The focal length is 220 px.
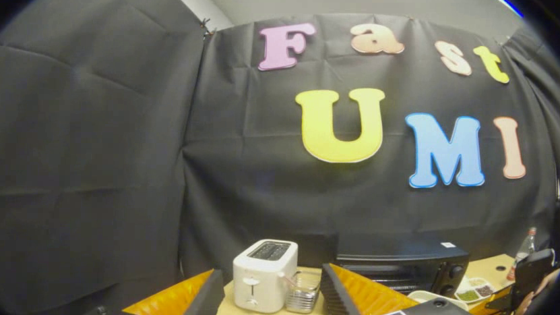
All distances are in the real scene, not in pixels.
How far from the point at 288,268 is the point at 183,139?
805 millimetres

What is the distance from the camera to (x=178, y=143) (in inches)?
34.30

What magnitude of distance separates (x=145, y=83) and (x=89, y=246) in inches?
27.65

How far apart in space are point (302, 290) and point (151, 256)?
0.580 metres

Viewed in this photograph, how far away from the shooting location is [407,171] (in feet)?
2.282

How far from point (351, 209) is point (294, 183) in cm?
24.1

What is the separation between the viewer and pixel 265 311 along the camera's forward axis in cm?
41.5

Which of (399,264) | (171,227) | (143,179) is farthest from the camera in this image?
(171,227)

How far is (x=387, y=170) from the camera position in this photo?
0.719 metres

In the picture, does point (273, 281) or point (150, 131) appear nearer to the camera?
point (273, 281)

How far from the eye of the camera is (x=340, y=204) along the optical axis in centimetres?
74.3

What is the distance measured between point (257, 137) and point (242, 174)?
18.2cm

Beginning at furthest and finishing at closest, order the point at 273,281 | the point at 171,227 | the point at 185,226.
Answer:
the point at 185,226
the point at 171,227
the point at 273,281

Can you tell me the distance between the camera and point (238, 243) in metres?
0.850

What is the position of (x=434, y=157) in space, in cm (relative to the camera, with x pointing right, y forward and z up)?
(59.2, 67.3, 1.5)

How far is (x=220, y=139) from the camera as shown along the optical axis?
2.994 ft

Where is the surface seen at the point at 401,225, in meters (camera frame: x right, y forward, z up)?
(0.449, 0.662, -0.269)

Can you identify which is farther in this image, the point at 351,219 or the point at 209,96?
the point at 209,96

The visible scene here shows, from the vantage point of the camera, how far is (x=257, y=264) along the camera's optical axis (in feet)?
1.453

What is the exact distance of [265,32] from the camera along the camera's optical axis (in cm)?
102.1

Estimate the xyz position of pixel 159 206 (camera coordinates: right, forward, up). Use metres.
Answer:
(-0.467, 0.722, -0.207)

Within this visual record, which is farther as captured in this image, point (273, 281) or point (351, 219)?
point (351, 219)

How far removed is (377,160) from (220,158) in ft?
2.075
